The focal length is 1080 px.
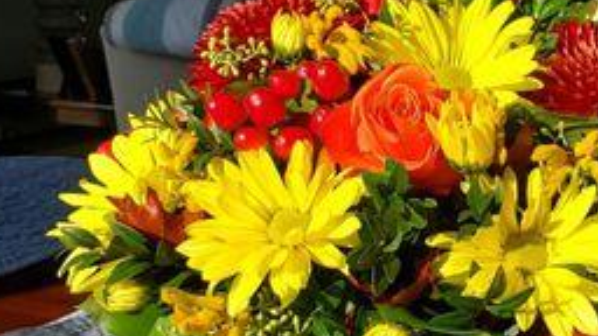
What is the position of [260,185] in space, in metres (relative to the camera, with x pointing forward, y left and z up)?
(0.47, 0.02, -0.01)

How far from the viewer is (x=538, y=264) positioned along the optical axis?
472 mm

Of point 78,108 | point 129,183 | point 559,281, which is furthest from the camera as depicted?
point 78,108

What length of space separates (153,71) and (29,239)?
135 centimetres

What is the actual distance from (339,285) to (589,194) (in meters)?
0.12

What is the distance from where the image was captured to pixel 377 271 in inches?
19.2

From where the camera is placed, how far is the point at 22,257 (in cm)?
94

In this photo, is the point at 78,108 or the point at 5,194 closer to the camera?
the point at 5,194

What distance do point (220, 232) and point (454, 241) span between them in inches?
4.0

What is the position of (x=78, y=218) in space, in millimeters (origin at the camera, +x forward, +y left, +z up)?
(564, 113, -26)

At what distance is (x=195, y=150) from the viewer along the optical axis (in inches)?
21.8

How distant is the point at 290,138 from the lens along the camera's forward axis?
0.50 metres

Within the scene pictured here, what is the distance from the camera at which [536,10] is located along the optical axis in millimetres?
603

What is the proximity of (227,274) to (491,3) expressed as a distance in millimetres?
209

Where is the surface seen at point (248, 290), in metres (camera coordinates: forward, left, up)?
(0.45, 0.02, -0.05)

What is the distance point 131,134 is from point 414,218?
0.63 feet

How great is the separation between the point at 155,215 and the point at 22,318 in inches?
13.0

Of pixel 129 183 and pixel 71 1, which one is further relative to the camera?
pixel 71 1

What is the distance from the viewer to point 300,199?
1.54 feet

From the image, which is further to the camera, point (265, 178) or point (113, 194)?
point (113, 194)

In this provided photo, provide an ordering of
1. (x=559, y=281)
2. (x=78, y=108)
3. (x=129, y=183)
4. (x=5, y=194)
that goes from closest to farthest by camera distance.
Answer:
(x=559, y=281)
(x=129, y=183)
(x=5, y=194)
(x=78, y=108)

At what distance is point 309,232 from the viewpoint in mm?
459

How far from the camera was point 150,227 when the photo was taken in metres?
0.53
